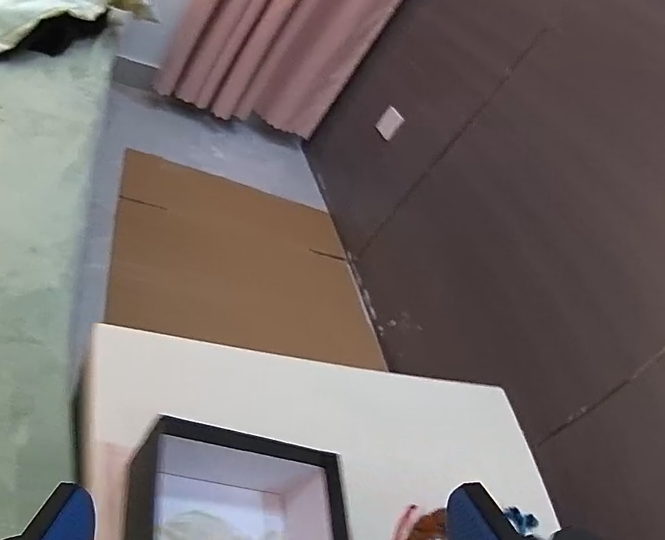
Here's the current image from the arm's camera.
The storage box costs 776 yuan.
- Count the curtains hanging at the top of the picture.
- There is one curtain.
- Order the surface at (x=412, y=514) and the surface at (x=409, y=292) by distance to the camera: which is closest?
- The surface at (x=412, y=514).
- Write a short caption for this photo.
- Bedroom corner with a white tabletop
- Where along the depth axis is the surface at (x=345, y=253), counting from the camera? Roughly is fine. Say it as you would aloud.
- Fifty-eight inches.
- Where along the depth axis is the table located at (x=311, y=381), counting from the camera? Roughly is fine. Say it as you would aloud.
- Fourteen inches.
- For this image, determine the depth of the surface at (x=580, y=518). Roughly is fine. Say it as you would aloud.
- Twenty-seven inches.
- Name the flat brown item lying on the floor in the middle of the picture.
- It is a flattened sheet of cardboard.
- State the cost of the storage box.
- 776 yuan
